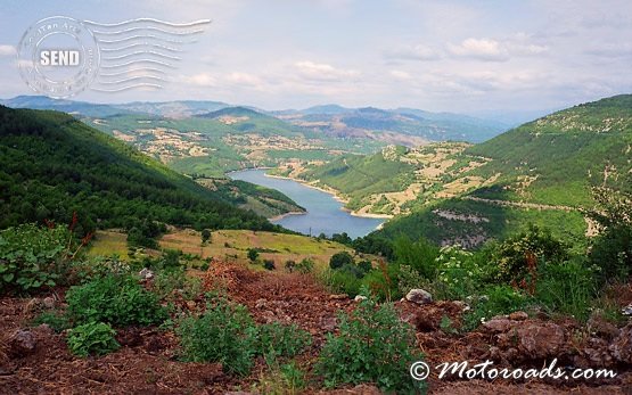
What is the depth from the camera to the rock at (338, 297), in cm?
648.0
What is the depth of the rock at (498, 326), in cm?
455.5
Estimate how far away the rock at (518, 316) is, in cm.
477.7
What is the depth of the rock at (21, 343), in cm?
408.2
